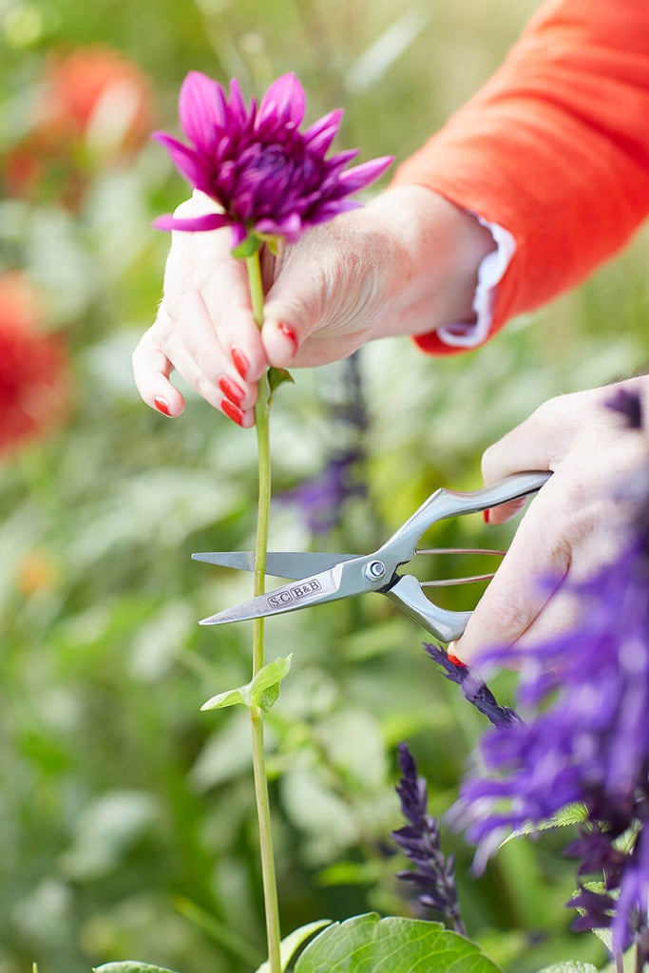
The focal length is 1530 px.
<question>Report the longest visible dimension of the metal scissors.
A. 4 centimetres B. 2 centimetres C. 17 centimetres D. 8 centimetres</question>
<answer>C</answer>
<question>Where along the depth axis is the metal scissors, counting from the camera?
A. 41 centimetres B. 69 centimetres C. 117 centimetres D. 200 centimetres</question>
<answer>B</answer>
